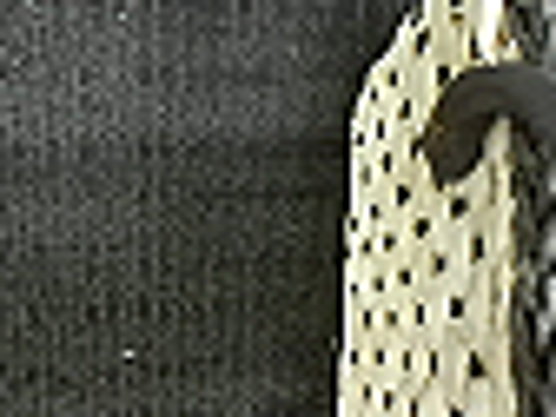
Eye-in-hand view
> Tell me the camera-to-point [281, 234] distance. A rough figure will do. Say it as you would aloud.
Twenty-eight centimetres
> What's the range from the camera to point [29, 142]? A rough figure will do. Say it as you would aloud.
Twenty-eight centimetres
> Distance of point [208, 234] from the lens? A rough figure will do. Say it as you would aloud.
Twenty-eight centimetres
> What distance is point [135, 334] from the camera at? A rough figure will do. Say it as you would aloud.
Twenty-six centimetres
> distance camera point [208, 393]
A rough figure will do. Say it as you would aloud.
Twenty-six centimetres
